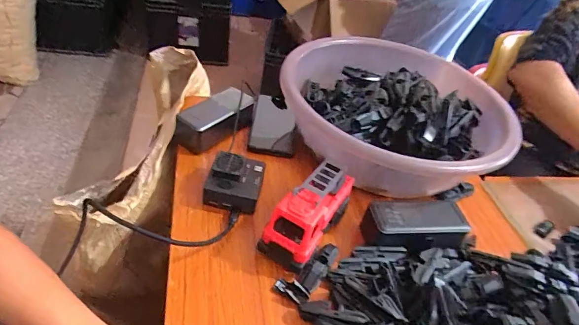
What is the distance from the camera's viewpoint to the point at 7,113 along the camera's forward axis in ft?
5.443

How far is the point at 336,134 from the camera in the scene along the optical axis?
482 mm

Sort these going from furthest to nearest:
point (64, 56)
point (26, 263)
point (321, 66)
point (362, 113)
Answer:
point (64, 56) > point (321, 66) > point (362, 113) > point (26, 263)

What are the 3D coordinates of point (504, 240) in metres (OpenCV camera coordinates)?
(0.310, 0.112, 0.552)

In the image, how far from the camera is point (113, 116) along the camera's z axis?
169.4cm

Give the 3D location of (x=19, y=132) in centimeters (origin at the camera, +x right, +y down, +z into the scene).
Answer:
(-111.0, -12.5, 157.6)

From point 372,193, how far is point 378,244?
0.098 meters

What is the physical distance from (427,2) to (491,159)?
3.166 feet

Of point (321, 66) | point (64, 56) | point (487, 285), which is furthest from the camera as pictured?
point (64, 56)

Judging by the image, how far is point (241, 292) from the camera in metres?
0.430

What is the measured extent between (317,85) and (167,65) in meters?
0.340

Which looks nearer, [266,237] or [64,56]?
[266,237]

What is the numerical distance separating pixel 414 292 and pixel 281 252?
0.512 feet

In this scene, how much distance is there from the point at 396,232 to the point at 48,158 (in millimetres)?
1487

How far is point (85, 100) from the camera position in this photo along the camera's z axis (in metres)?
1.777

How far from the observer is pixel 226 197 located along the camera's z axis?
50.1 centimetres

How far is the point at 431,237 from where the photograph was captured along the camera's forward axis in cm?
48.1

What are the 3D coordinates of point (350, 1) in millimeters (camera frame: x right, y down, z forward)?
(249, -656, 1556)

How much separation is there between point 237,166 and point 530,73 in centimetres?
57.0

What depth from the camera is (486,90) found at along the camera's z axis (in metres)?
0.698

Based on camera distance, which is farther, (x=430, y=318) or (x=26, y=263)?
(x=430, y=318)

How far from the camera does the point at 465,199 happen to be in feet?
1.994

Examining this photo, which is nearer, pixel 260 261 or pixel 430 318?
pixel 430 318
